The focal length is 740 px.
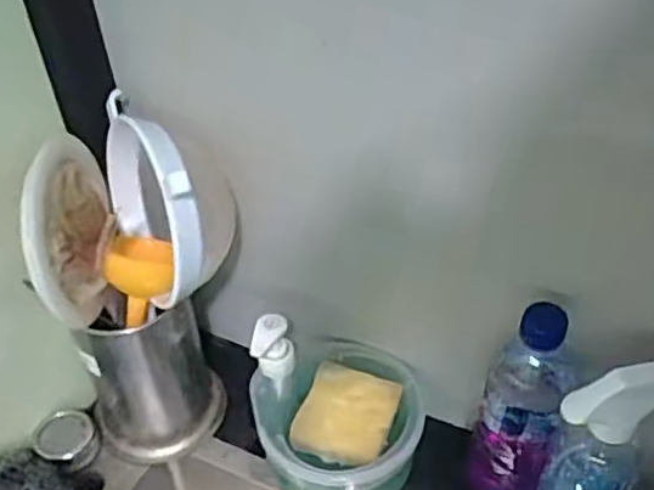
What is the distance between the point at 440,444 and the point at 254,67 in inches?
15.45

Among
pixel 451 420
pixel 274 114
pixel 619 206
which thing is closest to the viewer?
pixel 619 206

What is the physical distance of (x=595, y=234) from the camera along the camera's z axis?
1.598ft

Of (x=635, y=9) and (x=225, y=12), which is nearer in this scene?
(x=635, y=9)

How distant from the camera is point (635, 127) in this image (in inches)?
16.47

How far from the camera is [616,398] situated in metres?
0.458

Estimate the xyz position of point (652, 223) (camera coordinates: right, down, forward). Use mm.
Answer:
(213, -15, 470)

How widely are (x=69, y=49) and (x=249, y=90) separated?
5.60 inches

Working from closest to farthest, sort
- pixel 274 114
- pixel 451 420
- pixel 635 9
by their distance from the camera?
pixel 635 9 < pixel 274 114 < pixel 451 420

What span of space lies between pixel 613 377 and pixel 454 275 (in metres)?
0.154

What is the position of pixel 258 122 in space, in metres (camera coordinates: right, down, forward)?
(-0.048, -0.087, 0.537)

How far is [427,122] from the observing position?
0.452 m

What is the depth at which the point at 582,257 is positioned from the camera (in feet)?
1.646

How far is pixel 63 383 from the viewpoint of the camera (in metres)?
0.707

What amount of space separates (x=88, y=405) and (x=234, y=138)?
12.43 inches

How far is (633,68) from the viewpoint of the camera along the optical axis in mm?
379

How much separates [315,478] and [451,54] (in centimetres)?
35.8

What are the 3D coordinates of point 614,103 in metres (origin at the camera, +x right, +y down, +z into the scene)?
(0.160, -0.078, 0.403)

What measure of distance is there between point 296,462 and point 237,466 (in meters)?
0.100

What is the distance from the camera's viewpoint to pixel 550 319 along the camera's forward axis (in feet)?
1.600

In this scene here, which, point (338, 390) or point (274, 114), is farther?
point (338, 390)

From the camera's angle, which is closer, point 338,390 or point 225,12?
point 225,12

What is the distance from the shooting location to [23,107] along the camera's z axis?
58.2 cm
